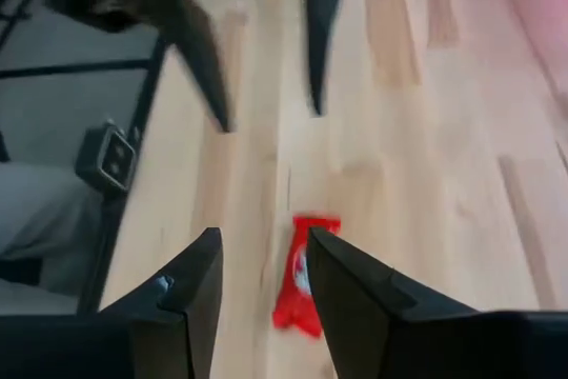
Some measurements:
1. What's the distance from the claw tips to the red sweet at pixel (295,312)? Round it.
14 centimetres
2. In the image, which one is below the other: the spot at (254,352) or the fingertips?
the spot at (254,352)
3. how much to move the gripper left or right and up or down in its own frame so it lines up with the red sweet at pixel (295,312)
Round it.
right: 3 centimetres and down: 11 centimetres
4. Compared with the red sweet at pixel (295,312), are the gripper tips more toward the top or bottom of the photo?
top
